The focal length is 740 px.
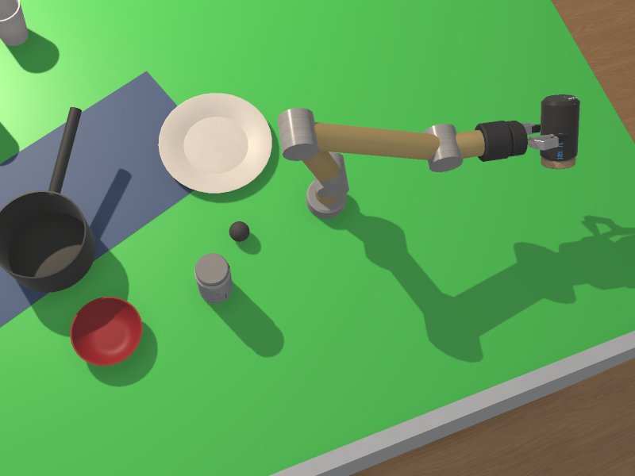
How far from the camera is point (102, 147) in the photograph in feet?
4.948

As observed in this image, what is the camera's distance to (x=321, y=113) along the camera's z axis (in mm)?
1572

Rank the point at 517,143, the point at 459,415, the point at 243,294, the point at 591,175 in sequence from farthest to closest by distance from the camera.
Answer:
the point at 591,175 > the point at 243,294 > the point at 517,143 > the point at 459,415

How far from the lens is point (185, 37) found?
63.60 inches

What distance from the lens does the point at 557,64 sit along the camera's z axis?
5.437 ft

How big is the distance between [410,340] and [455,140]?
386 millimetres

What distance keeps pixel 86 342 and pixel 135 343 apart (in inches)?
3.60

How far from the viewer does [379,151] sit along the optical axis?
1264 millimetres

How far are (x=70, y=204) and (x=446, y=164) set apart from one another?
0.696 m

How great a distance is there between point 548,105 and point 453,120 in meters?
0.299

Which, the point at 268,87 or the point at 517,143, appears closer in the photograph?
the point at 517,143

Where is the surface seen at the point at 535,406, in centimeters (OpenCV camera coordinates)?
(68.1, 52.7, 231.9)

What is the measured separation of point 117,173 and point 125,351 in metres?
0.366

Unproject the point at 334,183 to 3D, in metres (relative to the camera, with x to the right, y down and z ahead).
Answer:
(0.031, -0.099, 1.351)

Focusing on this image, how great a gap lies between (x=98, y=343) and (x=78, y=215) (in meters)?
0.250

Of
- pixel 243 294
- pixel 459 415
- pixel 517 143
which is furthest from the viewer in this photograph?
pixel 243 294

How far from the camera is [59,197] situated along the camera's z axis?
4.506ft

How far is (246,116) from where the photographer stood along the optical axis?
154.3 centimetres

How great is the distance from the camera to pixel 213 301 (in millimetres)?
1388

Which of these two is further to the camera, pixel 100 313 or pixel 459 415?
pixel 100 313

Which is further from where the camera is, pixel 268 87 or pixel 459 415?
pixel 268 87

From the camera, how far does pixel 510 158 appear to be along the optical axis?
1.565m

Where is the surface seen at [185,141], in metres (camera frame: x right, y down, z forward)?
(-0.271, -0.198, 1.521)
